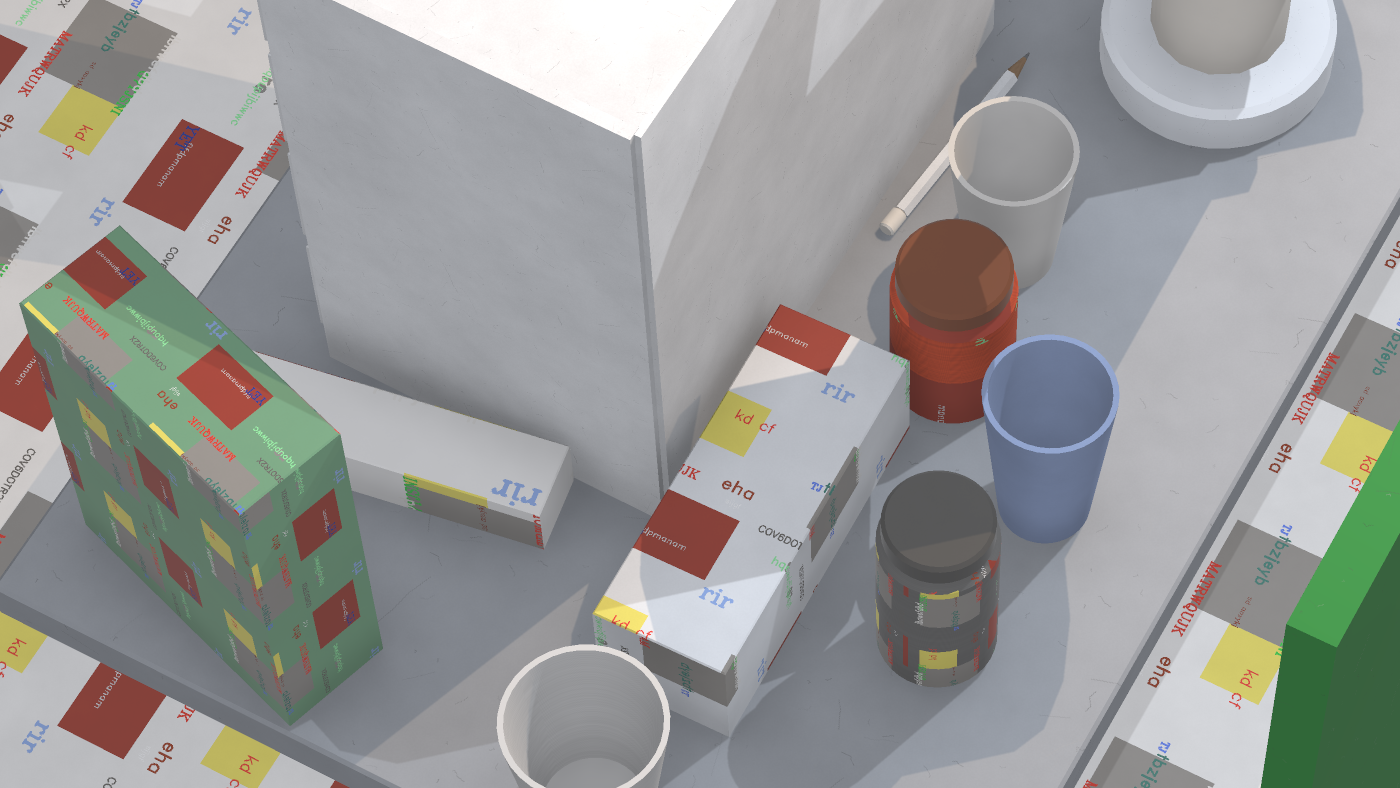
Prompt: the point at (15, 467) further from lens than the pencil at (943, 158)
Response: yep

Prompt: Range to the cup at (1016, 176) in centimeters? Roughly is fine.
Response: It's 248 cm away.

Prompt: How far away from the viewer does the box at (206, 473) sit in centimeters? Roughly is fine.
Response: Maybe 220 cm.

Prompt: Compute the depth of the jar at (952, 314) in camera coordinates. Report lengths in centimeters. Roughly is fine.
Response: I'd estimate 236 cm.

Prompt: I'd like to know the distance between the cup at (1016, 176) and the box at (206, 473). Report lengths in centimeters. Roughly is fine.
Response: The distance is about 50 cm.

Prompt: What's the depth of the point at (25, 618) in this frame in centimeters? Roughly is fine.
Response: 244 cm, roughly.

